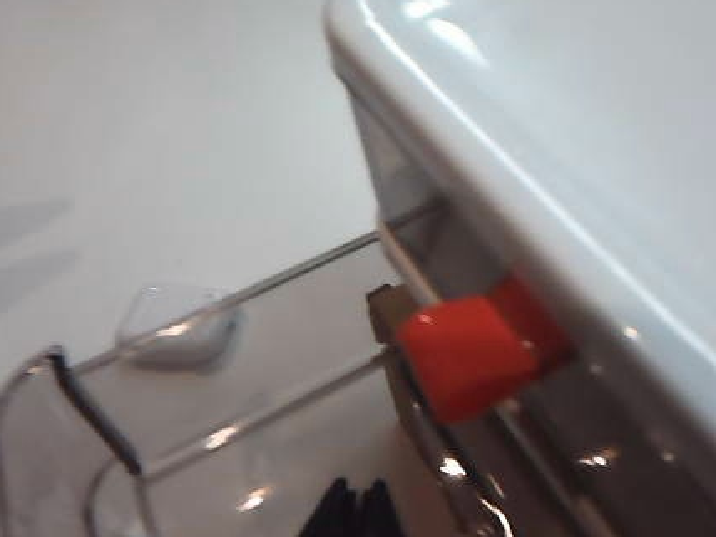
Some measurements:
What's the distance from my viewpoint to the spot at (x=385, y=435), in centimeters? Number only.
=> 35.4
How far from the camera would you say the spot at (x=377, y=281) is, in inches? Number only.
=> 16.4
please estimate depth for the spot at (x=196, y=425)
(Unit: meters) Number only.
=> 0.378
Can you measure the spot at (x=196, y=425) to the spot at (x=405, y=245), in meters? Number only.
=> 0.254
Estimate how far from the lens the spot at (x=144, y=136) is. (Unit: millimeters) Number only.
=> 543
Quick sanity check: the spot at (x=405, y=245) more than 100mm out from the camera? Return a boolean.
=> True
